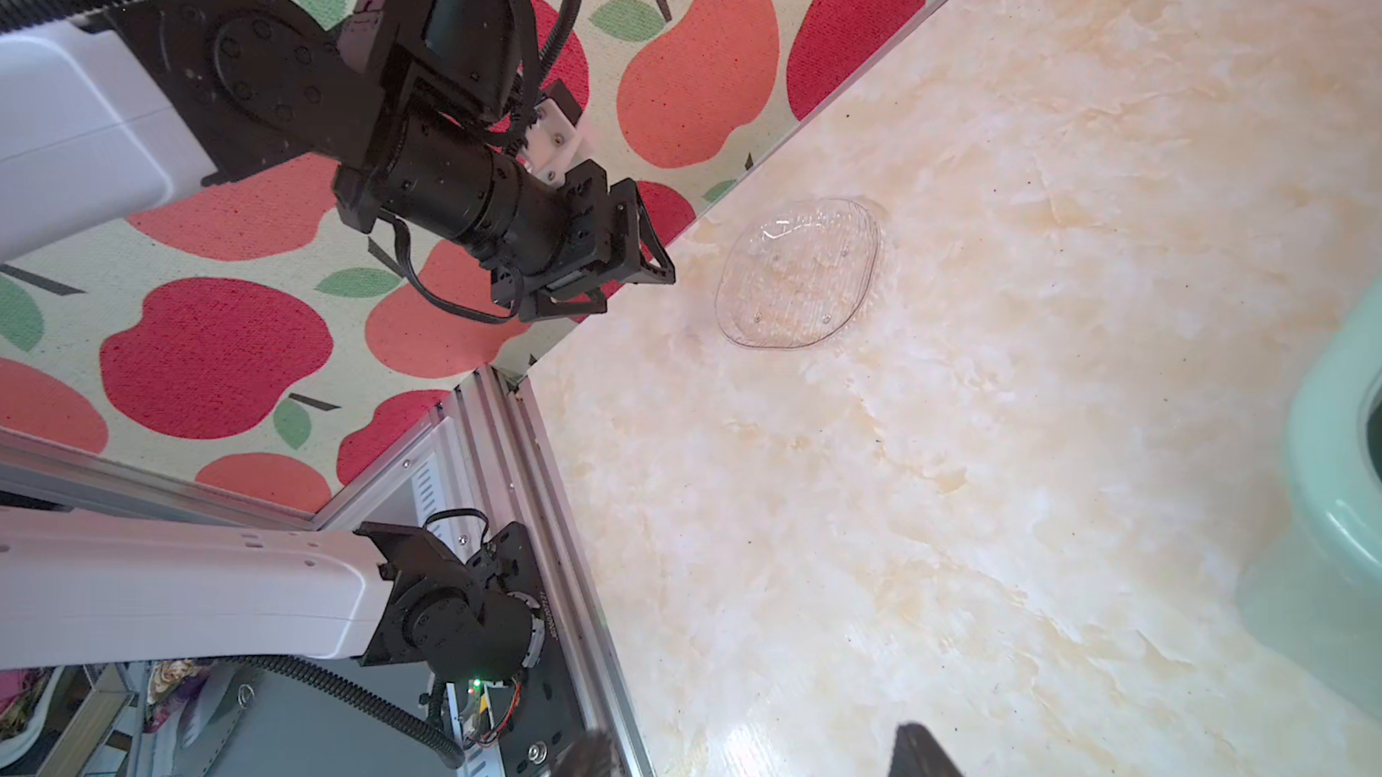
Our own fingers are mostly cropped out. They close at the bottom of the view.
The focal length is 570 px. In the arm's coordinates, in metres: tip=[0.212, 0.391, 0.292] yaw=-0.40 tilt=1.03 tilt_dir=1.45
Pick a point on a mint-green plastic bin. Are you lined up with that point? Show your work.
Mint-green plastic bin: at (1369, 512)
Going straight down, the gripper lands at: (952, 763)
Offset right in the image ≈ 0.129 m
Offset up in the image ≈ 0.048 m
Image right, in the arm's axes = (cos(yaw), sin(yaw)) = (cos(-0.40), sin(-0.40)) = (0.921, -0.389)
Image up, in the arm's axes = (-sin(yaw), cos(yaw)) = (0.389, 0.921)
Move = offset right * image right + offset up * image up = 0.129 * (0.921, -0.389) + 0.048 * (0.389, 0.921) = (0.137, -0.006) m
Goal = tip + move = (0.212, 0.391) + (0.137, -0.006) = (0.349, 0.385) m
Distance to move = sqrt(0.137^2 + (-0.006)^2) = 0.137 m
Lined up (within 0.02 m)? 0.137 >= 0.02, so no
